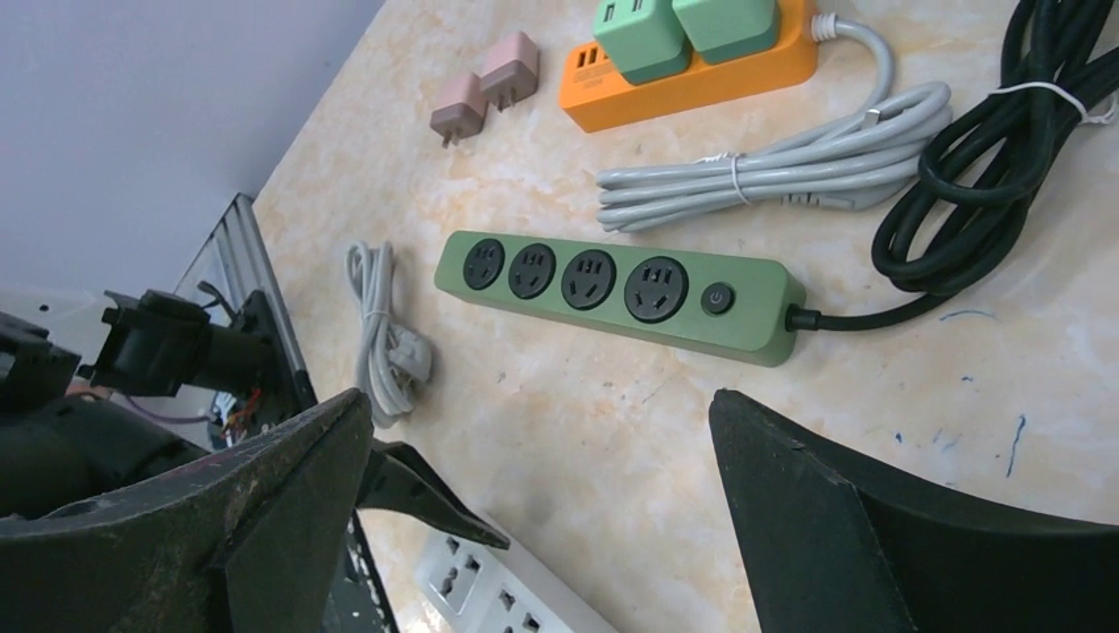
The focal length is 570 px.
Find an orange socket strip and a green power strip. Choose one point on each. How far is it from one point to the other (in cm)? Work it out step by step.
Orange socket strip: pixel (700, 82), depth ≈ 32.8 cm
Green power strip: pixel (620, 290), depth ≈ 31.1 cm
Difference across the image ≈ 13.0 cm
Depth difference = 32.8 - 31.1 = 1.7 cm
Distance = √(difference across the image² + depth difference²) = √(13.0² + 1.7²) = 13.1 cm
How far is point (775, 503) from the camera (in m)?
0.108
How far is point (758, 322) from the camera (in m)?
0.260
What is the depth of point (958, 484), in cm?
22.3
